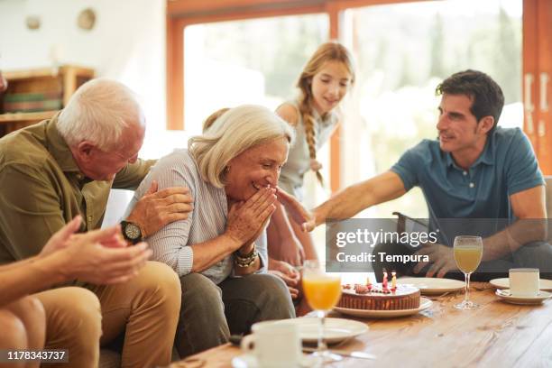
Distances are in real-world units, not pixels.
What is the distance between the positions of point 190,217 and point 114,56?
304 centimetres

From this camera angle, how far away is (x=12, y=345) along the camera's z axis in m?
1.43

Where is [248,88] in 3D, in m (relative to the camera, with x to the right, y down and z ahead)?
(-0.20, -0.68, 4.91)

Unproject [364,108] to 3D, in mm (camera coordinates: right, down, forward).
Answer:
(589, -499, 4574)

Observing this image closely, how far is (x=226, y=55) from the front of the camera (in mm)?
4965

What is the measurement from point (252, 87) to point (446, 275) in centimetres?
265

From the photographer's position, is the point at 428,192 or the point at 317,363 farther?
the point at 428,192

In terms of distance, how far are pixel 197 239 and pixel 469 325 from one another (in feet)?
2.80

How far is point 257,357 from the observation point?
1.19m

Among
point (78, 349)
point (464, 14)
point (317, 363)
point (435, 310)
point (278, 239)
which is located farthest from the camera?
point (464, 14)

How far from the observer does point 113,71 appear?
4824 millimetres

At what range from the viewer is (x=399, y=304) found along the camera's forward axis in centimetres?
183

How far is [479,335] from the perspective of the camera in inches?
65.9

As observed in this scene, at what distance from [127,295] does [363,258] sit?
1698 millimetres

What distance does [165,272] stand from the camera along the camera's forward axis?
1852 mm

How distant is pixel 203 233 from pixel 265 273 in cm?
27

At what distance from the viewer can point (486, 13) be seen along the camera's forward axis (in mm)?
4262

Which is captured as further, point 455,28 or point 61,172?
point 455,28

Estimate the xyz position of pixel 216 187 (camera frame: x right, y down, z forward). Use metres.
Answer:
(-0.19, 0.01, 2.20)

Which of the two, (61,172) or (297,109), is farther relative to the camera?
(297,109)

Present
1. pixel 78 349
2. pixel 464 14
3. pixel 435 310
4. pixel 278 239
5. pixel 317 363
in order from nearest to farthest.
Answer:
1. pixel 317 363
2. pixel 78 349
3. pixel 435 310
4. pixel 278 239
5. pixel 464 14

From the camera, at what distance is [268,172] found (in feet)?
7.19

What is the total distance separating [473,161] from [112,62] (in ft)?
9.19
